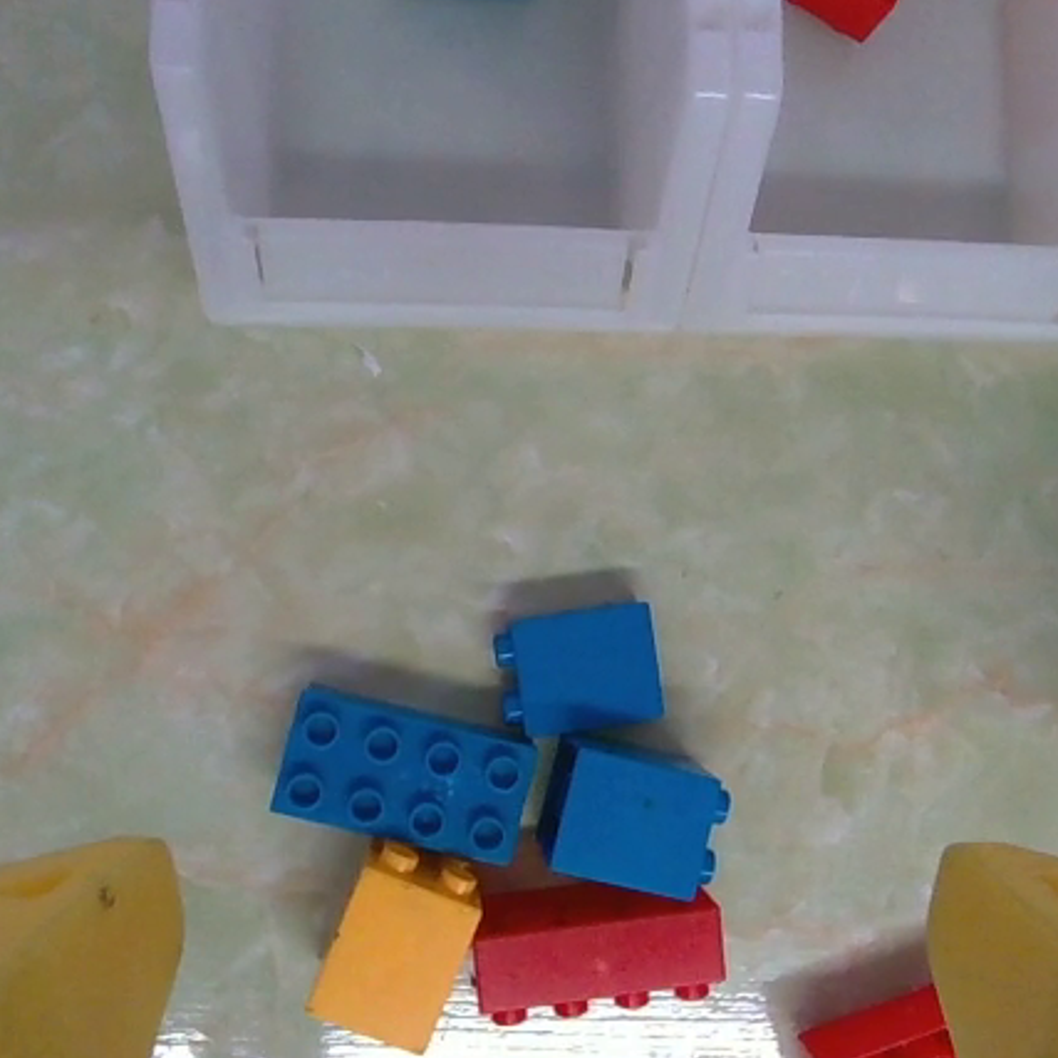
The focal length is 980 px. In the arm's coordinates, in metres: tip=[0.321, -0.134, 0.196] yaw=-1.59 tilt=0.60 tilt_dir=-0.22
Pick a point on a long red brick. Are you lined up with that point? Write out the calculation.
Long red brick: pixel (598, 952)
Going straight down, the gripper lands at: (470, 680)
Gap right in the image ≈ 0.031 m
Gap up in the image ≈ -0.066 m
Image right, in the arm's axes = (cos(yaw), sin(yaw)) = (cos(-1.59), sin(-1.59)) = (-0.019, -1.000)
Image up, in the arm's axes = (-sin(yaw), cos(yaw)) = (1.000, -0.019)
Move = gap right × image right + gap up × image up = 0.031 × (-0.019, -1.000) + (-0.066) × (1.000, -0.019) = (-0.067, -0.030) m
New position = tip + move = (0.321, -0.134) + (-0.067, -0.030) = (0.254, -0.164) m
Distance to move = √((-0.067)² + (-0.030)²) = 0.073 m
Lined up (within 0.02 m)? 0.073 ≥ 0.02, so no
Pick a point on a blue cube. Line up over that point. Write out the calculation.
Blue cube: pixel (578, 670)
Going straight down, the gripper lands at: (470, 680)
Gap right in the image ≈ 0.028 m
Gap up in the image ≈ 0.004 m
Image right, in the arm's axes = (cos(yaw), sin(yaw)) = (cos(-1.59), sin(-1.59)) = (-0.019, -1.000)
Image up, in the arm's axes = (-sin(yaw), cos(yaw)) = (1.000, -0.019)
Move = gap right × image right + gap up × image up = 0.028 × (-0.019, -1.000) + 0.004 × (1.000, -0.019) = (0.003, -0.028) m
New position = tip + move = (0.321, -0.134) + (0.003, -0.028) = (0.324, -0.162) m
Distance to move = √(0.003² + (-0.028)²) = 0.028 m
Lined up to begin with (within 0.02 m)? 0.028 ≥ 0.02, so no
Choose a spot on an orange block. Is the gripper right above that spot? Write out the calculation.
Orange block: pixel (395, 942)
Going straight down, the gripper lands at: (470, 680)
Gap right in the image ≈ -0.019 m
Gap up in the image ≈ -0.062 m
Image right, in the arm's axes = (cos(yaw), sin(yaw)) = (cos(-1.59), sin(-1.59)) = (-0.019, -1.000)
Image up, in the arm's axes = (-sin(yaw), cos(yaw)) = (1.000, -0.019)
Move = gap right × image right + gap up × image up = -0.019 × (-0.019, -1.000) + (-0.062) × (1.000, -0.019) = (-0.062, 0.020) m
New position = tip + move = (0.321, -0.134) + (-0.062, 0.020) = (0.259, -0.114) m
Distance to move = √((-0.062)² + 0.020²) = 0.065 m
Lined up (within 0.02 m)? 0.065 ≥ 0.02, so no
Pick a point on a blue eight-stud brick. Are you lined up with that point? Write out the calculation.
Blue eight-stud brick: pixel (400, 774)
Going straight down, the gripper lands at: (470, 680)
Gap right in the image ≈ -0.019 m
Gap up in the image ≈ -0.023 m
Image right, in the arm's axes = (cos(yaw), sin(yaw)) = (cos(-1.59), sin(-1.59)) = (-0.019, -1.000)
Image up, in the arm's axes = (-sin(yaw), cos(yaw)) = (1.000, -0.019)
Move = gap right × image right + gap up × image up = -0.019 × (-0.019, -1.000) + (-0.023) × (1.000, -0.019) = (-0.023, 0.019) m
New position = tip + move = (0.321, -0.134) + (-0.023, 0.019) = (0.298, -0.115) m
Distance to move = √((-0.023)² + 0.019²) = 0.030 m
Lined up (within 0.02 m)? 0.030 ≥ 0.02, so no
